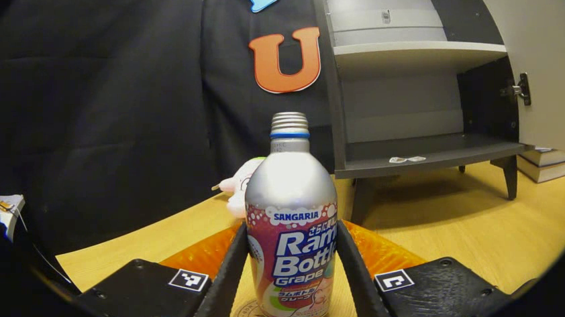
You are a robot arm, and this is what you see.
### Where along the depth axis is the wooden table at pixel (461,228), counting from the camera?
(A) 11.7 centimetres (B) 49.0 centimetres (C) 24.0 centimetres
(C) 24.0 centimetres

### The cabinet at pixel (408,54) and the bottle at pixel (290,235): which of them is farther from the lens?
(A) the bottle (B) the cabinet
(B) the cabinet

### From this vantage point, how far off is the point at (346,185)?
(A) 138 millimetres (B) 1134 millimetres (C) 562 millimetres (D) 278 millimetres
(C) 562 millimetres

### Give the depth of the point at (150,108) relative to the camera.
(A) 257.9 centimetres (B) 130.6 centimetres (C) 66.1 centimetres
(C) 66.1 centimetres

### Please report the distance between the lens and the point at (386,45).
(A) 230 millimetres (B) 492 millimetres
(A) 230 millimetres

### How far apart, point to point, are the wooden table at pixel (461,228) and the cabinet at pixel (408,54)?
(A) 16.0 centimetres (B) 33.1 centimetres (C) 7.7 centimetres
(B) 33.1 centimetres

